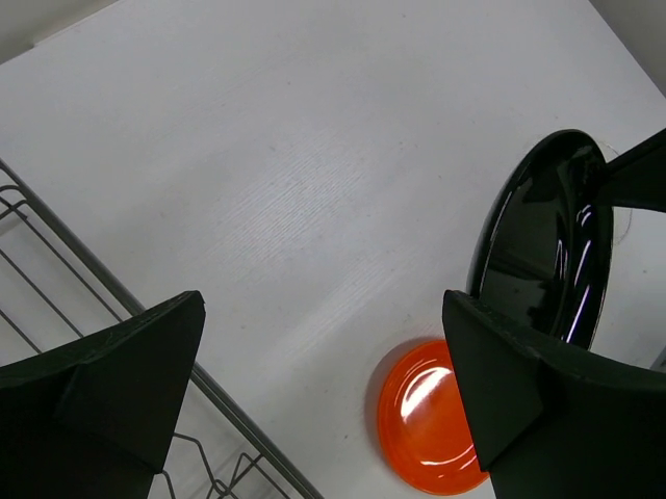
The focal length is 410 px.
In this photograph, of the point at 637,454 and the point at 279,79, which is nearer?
the point at 637,454

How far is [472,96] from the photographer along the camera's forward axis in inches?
19.39

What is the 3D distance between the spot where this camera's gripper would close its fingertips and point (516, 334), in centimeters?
7.1

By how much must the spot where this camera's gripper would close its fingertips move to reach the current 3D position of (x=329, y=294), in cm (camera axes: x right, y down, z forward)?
(-0.1, 2.4, 26.4)

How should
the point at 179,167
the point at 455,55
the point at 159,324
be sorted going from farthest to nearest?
the point at 455,55
the point at 179,167
the point at 159,324

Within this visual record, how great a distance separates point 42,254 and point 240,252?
0.173 meters

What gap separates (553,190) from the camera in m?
0.187

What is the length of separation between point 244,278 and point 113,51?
25.9 centimetres

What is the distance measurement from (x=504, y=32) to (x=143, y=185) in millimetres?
476

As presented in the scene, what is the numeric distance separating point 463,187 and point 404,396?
0.242m

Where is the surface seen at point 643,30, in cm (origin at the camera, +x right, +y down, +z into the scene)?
(43.9, -32.1, 57.7)

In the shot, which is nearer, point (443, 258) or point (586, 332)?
point (586, 332)

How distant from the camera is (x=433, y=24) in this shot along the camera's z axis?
49.5 cm

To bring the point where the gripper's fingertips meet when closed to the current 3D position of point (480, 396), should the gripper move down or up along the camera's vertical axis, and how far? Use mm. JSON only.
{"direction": "down", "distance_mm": 24}

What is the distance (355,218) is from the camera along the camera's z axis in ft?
1.419

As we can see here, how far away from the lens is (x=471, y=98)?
1.612ft

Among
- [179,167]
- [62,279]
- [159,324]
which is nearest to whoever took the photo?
[159,324]

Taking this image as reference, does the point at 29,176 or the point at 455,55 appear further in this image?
the point at 455,55

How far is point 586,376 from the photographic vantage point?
0.228 ft

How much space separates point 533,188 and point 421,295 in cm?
27.7

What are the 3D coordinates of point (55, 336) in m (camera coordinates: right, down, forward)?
(-0.243, 0.070, 0.350)

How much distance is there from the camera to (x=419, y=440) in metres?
0.406

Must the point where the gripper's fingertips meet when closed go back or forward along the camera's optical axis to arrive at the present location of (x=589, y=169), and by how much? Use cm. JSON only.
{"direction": "forward", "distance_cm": 5.5}

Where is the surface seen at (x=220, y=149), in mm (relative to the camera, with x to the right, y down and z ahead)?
(-117, -107, 409)

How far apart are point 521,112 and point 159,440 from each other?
53.5 centimetres

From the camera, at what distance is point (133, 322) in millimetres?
110

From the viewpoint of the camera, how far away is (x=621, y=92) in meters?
0.553
